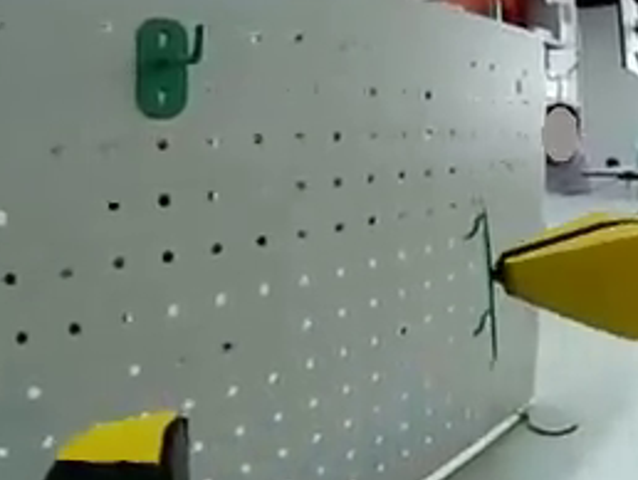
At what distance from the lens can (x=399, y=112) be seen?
1.034 ft

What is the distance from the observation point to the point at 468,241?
0.379 meters

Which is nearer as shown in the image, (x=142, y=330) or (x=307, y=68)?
(x=142, y=330)

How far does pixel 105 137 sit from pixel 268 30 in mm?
99

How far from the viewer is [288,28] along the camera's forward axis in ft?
0.839

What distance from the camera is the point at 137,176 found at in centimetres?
22.3

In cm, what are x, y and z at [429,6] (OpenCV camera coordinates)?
(7.0, -15.5, 31.8)

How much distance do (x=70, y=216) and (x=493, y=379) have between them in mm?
369

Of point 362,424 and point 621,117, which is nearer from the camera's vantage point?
point 362,424

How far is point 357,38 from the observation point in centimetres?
28.6

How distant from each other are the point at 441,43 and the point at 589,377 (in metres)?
0.429

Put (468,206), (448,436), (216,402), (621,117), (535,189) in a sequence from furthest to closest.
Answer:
(621,117) > (535,189) > (448,436) > (468,206) > (216,402)

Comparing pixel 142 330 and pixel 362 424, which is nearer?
pixel 142 330

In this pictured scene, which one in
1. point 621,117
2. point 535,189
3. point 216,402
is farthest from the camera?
point 621,117

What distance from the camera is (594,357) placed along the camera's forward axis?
1.900 feet

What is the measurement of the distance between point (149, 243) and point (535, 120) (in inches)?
13.52

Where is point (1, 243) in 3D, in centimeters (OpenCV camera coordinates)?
(-13.3, 0.6, 18.9)

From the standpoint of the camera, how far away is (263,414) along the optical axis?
0.931 ft

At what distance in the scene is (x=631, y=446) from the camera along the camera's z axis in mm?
392

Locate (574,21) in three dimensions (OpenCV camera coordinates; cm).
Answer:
(242.6, -209.2, 427.7)

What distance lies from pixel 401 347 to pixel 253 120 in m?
0.185

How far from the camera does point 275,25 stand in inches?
9.89

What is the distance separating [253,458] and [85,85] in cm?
21.4
